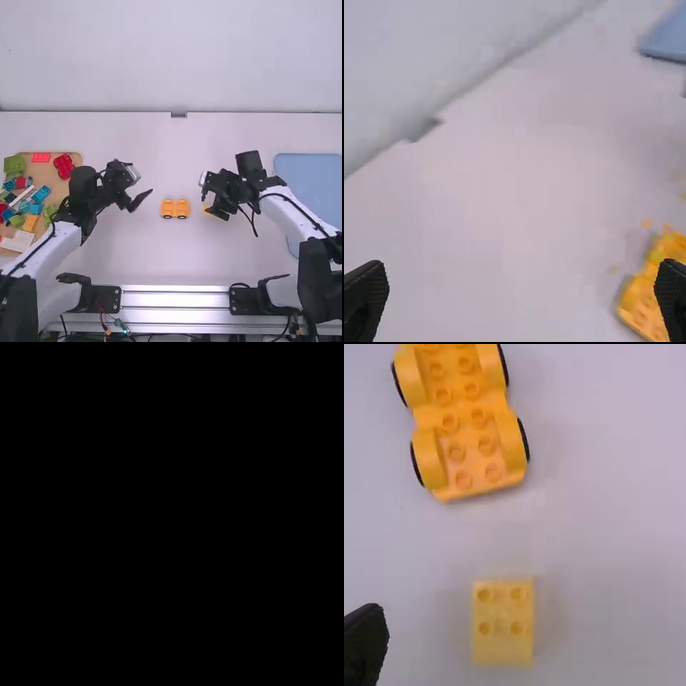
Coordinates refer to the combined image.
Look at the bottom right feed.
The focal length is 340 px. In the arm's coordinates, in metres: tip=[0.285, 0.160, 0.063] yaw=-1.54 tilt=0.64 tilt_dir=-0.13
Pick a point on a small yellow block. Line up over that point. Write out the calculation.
Small yellow block: pixel (502, 623)
Spot straight below the gripper: (530, 593)
Error right in the picture ≈ -0.014 m
Error up in the picture ≈ -0.014 m
Picture right, in the arm's axes = (cos(yaw), sin(yaw)) = (cos(-1.54), sin(-1.54)) = (0.031, -1.000)
Picture up, in the arm's axes = (-sin(yaw), cos(yaw)) = (1.000, 0.031)
Move = error right · picture right + error up · picture up = -0.014 · (0.031, -1.000) + (-0.014) · (1.000, 0.031) = (-0.014, 0.014) m
New position = tip + move = (0.285, 0.160) + (-0.014, 0.014) = (0.271, 0.174) m
Length of the move = √((-0.014)² + 0.014²) = 0.01980 m
Lined up to begin with (within 0.02 m)? 0.01980 < 0.02, so yes
